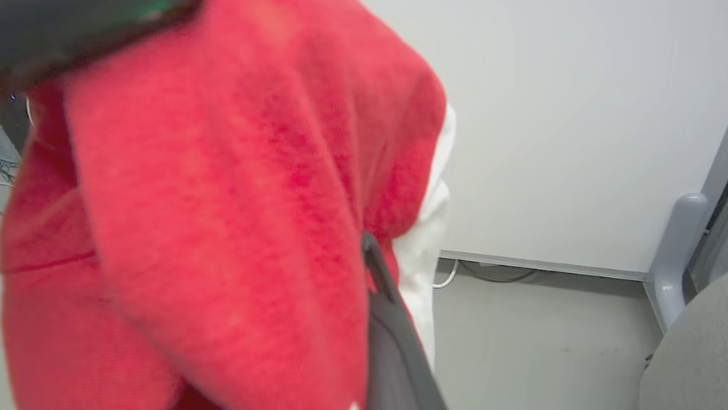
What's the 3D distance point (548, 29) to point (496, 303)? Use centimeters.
48 centimeters
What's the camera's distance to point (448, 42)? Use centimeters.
56 centimeters
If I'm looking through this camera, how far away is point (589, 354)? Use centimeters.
64 centimeters
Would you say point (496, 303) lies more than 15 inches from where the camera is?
yes
